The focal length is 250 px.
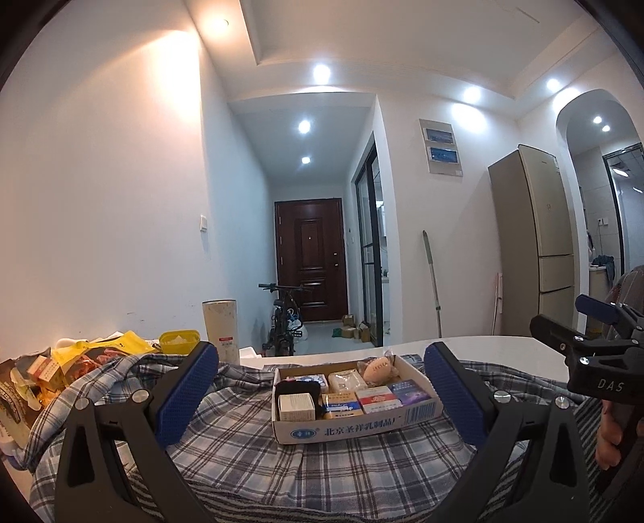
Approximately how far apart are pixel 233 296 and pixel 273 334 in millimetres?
1071

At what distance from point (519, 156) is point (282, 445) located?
211.3 cm

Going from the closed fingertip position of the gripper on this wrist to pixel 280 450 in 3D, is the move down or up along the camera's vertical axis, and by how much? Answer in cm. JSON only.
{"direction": "down", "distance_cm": 18.9}

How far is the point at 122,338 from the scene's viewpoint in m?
0.430

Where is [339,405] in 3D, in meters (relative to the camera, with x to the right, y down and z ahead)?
(0.026, 0.198, 0.327)

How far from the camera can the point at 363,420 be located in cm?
26.9

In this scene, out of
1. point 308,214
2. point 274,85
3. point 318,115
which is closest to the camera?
point 274,85

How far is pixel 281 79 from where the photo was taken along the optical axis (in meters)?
1.526

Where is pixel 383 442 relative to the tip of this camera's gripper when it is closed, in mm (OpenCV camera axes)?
(80, 186, 126)

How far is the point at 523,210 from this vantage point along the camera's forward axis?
1340mm

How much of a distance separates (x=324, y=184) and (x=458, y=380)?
14.805 feet

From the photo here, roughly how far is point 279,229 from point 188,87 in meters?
3.404

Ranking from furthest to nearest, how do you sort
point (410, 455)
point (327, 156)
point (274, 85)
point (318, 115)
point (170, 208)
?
point (327, 156) > point (318, 115) > point (274, 85) > point (170, 208) > point (410, 455)

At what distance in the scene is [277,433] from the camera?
0.842ft

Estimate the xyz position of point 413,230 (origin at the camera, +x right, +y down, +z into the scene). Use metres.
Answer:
(0.649, -0.292, 1.656)

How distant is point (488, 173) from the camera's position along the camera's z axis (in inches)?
66.00

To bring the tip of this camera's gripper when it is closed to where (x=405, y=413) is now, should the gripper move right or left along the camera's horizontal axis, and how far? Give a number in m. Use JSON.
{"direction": "right", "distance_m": 0.111}

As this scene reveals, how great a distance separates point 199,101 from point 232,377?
61.17 inches

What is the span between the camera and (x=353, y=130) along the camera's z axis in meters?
2.398

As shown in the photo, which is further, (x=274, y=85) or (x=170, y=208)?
(x=274, y=85)

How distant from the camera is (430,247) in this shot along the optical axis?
165.7 centimetres

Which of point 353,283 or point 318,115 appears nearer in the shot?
point 318,115

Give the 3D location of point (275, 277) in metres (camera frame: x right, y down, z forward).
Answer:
(-0.790, 0.101, 4.162)

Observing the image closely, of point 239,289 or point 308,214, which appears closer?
point 239,289

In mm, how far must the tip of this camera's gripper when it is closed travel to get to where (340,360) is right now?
500

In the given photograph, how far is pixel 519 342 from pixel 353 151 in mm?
3017

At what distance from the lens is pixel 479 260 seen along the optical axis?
1670 mm
